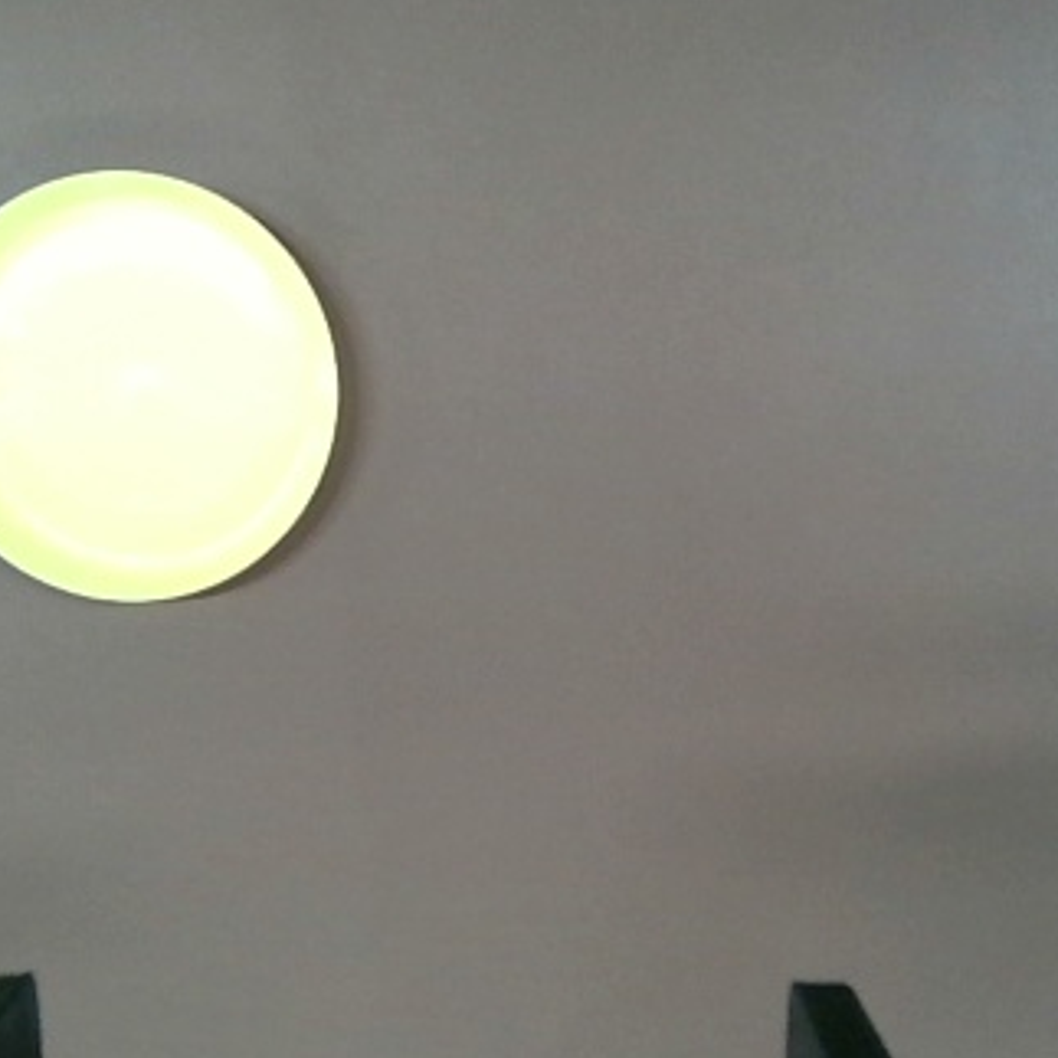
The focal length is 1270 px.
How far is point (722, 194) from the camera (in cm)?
55.0
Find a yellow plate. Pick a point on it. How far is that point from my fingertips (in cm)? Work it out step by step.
Where the fingertips would meet: at (429, 1013), depth: about 16.4 cm
Yellow plate: at (122, 342), depth: about 55.8 cm
Forward = object depth - fingertip depth = 55.8 - 16.4 = 39.4 cm
Right of the fingertips: about -16.1 cm
Down from the fingertips: about -15.2 cm
Straight-line distance = sqrt(forward^2 + right^2 + down^2) = sqrt(39.4^2 + (-16.1)^2 + (-15.2)^2) = 45.2 cm
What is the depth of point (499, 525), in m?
0.57
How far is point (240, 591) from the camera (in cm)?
57.2
